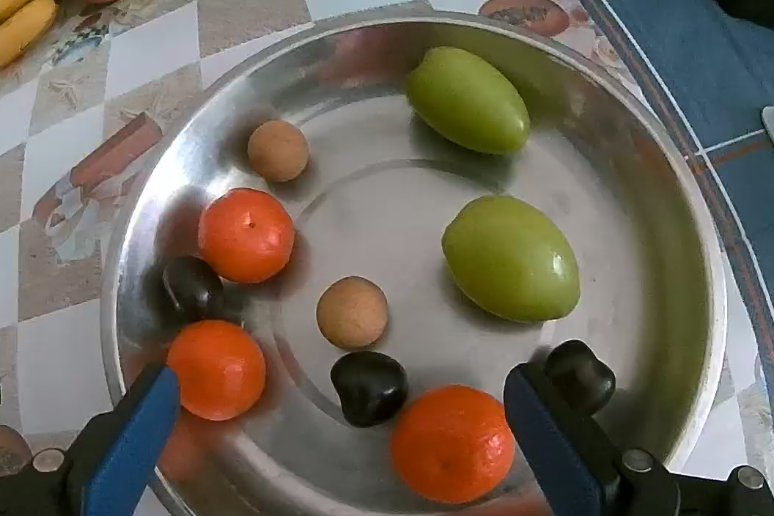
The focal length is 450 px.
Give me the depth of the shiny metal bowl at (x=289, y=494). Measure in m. 0.149m.
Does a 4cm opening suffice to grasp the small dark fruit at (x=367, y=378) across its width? Yes.
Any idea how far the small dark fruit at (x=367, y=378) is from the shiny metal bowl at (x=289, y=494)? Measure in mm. 56mm.
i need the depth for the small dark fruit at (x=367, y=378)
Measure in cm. 14.5cm.
